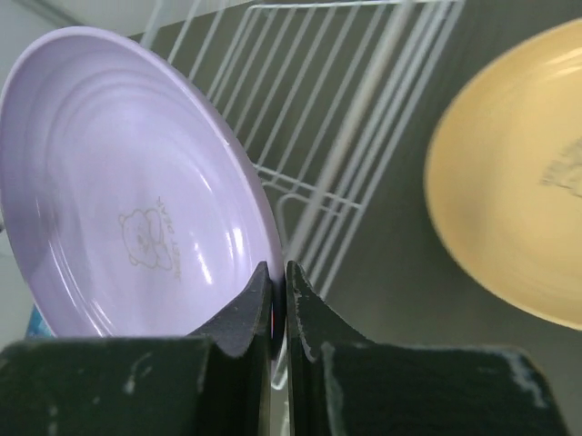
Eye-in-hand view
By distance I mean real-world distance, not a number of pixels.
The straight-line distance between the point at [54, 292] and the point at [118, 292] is 4.6 centimetres.
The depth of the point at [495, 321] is 24.2 centimetres.
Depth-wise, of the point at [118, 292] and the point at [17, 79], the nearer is the point at [17, 79].
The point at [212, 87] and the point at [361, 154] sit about 26.5 centimetres from each other.
